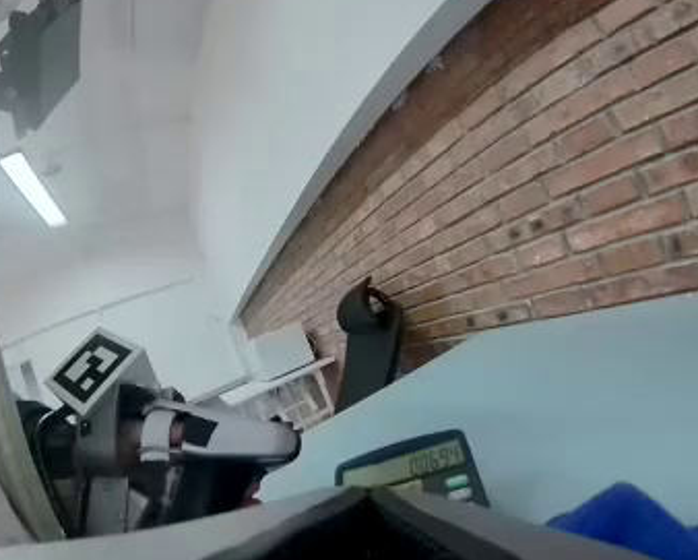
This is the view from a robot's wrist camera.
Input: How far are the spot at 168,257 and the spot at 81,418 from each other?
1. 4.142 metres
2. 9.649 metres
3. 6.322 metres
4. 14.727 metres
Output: 1. 4.142 metres
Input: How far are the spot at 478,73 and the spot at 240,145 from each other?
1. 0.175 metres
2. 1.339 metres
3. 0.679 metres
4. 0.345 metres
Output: 2. 1.339 metres
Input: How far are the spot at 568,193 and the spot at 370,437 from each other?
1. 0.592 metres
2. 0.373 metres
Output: 1. 0.592 metres
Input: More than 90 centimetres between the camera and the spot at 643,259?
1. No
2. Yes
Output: 1. No
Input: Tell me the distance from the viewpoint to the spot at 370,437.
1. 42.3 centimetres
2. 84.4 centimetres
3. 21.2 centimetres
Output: 1. 42.3 centimetres
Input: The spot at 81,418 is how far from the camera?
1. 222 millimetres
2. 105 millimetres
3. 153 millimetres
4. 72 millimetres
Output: 3. 153 millimetres
